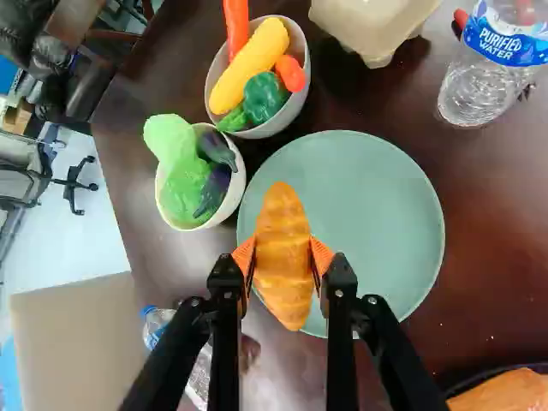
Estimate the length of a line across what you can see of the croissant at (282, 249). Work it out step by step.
True span ≈ 13.1 cm
Opposite edges: (282, 182), (284, 326)
Span in pixels = √((284 - 282)² + (326 - 182)²) = 144 px
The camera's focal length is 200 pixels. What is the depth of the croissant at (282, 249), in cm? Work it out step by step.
Distance = focal length × true span / span in pixels = 200 × 13.1 / 144 = 18.2 cm
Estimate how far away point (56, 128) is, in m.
2.823
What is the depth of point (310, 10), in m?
0.260
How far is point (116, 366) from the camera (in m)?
0.511
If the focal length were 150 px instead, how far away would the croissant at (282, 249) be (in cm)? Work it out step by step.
Distance = focal length × true span / span in pixels = 150 × 13.1 / 144 = 13.6 cm
